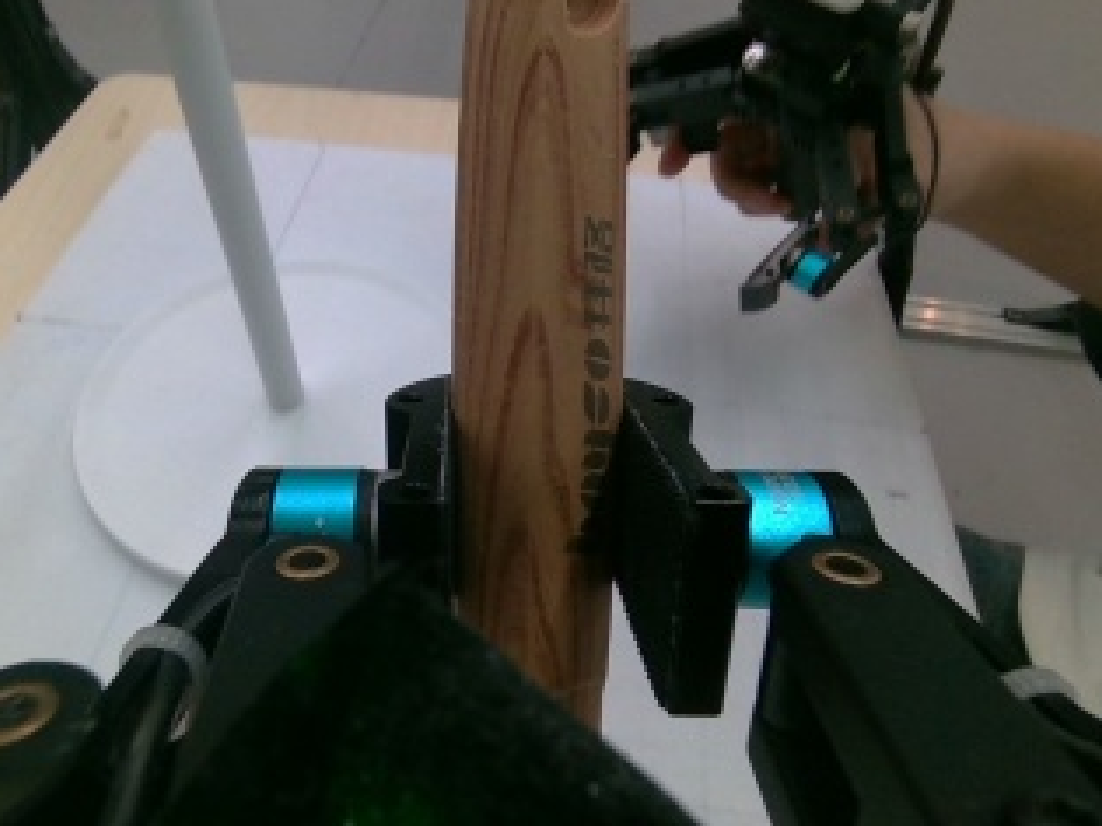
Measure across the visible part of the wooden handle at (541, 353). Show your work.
True size ≈ 2.0 cm
Edge pixels: (456, 351), (621, 355)
Size in the image = √((621 - 456)² + (355 - 351)²) = 165 px
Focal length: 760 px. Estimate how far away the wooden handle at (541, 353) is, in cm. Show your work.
Distance = focal length × true size / size in the image = 760 × 2.0 / 165 = 9.2 cm
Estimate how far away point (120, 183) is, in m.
0.52
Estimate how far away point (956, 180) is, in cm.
34.9
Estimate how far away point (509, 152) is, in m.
0.09
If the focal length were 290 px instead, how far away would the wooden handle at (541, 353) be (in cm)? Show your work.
Distance = focal length × true size / size in the image = 290 × 2.0 / 165 = 3.5 cm
